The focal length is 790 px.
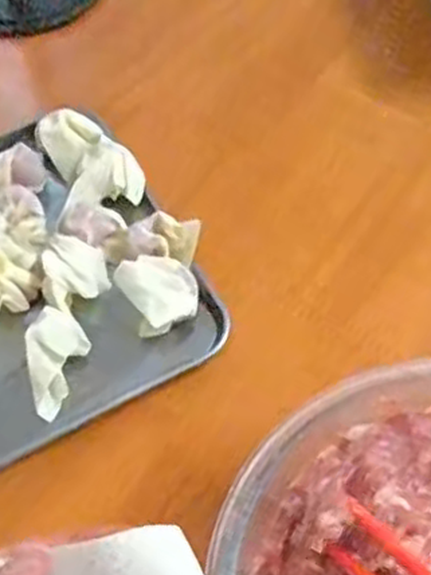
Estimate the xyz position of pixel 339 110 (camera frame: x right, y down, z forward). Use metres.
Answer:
(0.064, -0.091, 0.425)

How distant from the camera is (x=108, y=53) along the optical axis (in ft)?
1.47

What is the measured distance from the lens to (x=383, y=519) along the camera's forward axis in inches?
10.10

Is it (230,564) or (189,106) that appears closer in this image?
(230,564)

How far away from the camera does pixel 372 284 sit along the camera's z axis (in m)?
0.37

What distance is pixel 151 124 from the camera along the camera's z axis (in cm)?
42.0

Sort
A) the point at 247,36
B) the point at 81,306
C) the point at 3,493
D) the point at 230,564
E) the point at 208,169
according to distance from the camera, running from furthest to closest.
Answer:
1. the point at 247,36
2. the point at 208,169
3. the point at 81,306
4. the point at 3,493
5. the point at 230,564

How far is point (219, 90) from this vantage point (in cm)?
43.5

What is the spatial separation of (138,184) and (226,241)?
4.8cm

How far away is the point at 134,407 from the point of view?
1.100 ft

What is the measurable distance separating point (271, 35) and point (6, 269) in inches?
8.13

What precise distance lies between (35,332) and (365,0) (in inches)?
10.77

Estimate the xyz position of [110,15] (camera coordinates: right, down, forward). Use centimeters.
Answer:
(-5.8, -14.9, 46.5)

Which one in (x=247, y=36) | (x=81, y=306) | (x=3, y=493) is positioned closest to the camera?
(x=3, y=493)

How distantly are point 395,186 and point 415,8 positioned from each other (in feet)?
0.40

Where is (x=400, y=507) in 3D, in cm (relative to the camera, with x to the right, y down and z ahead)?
(6.2, 7.4, 25.8)

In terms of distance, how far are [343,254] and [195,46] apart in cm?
15.3

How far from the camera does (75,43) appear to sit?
0.45m

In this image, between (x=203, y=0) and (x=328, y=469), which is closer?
(x=328, y=469)

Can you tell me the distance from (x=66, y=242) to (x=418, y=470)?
17.8 cm

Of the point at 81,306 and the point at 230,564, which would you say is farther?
the point at 81,306

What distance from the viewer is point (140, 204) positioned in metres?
0.38

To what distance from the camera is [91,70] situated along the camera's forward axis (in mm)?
441
